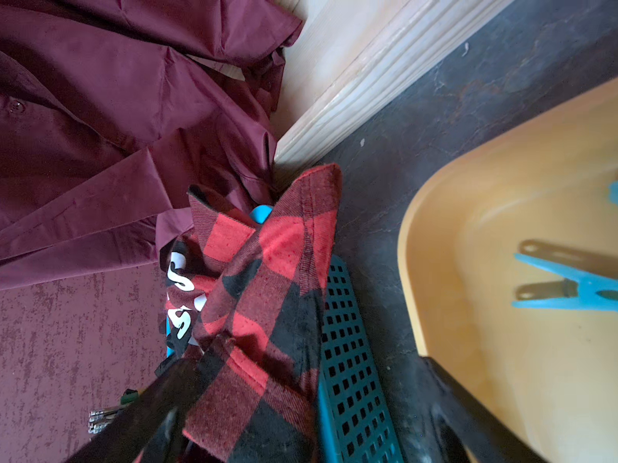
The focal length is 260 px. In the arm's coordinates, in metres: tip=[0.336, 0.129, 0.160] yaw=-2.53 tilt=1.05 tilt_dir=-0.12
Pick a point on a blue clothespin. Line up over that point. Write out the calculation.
Blue clothespin: at (604, 296)
Where the gripper would land: (418, 340)
Offset right in the image ≈ 0.067 m
Offset up in the image ≈ 0.024 m
Image right, in the arm's axes = (cos(yaw), sin(yaw)) = (cos(-2.53), sin(-2.53)) = (-0.819, -0.574)
Image up, in the arm's axes = (-sin(yaw), cos(yaw)) = (0.574, -0.819)
Move = offset right × image right + offset up × image up = 0.067 × (-0.819, -0.574) + 0.024 × (0.574, -0.819) = (-0.041, -0.058) m
Target = tip + move = (0.336, 0.129) + (-0.041, -0.058) = (0.295, 0.071) m
Length of the move = √((-0.041)² + (-0.058)²) = 0.071 m
Lined up to begin with (within 0.02 m)? 0.071 ≥ 0.02, so no
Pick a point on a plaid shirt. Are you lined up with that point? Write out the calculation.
Plaid shirt: at (247, 272)
Where the gripper would land: (418, 340)
Offset right in the image ≈ -0.089 m
Offset up in the image ≈ 0.033 m
Image right, in the arm's axes = (cos(yaw), sin(yaw)) = (cos(-2.53), sin(-2.53)) = (-0.819, -0.574)
Image up, in the arm's axes = (-sin(yaw), cos(yaw)) = (0.574, -0.819)
Move = offset right × image right + offset up × image up = -0.089 × (-0.819, -0.574) + 0.033 × (0.574, -0.819) = (0.092, 0.024) m
Target = tip + move = (0.336, 0.129) + (0.092, 0.024) = (0.428, 0.153) m
Length of the move = √(0.092² + 0.024²) = 0.095 m
Lined up (within 0.02 m)? 0.095 ≥ 0.02, so no
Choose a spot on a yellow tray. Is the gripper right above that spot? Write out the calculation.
Yellow tray: at (571, 373)
Where the gripper would land: (418, 340)
Offset right in the image ≈ 0.050 m
Offset up in the image ≈ -0.016 m
Image right, in the arm's axes = (cos(yaw), sin(yaw)) = (cos(-2.53), sin(-2.53)) = (-0.819, -0.574)
Image up, in the arm's axes = (-sin(yaw), cos(yaw)) = (0.574, -0.819)
Move = offset right × image right + offset up × image up = 0.050 × (-0.819, -0.574) + (-0.016) × (0.574, -0.819) = (-0.050, -0.016) m
Target = tip + move = (0.336, 0.129) + (-0.050, -0.016) = (0.286, 0.113) m
Length of the move = √((-0.050)² + (-0.016)²) = 0.052 m
Lined up (within 0.02 m)? 0.052 ≥ 0.02, so no
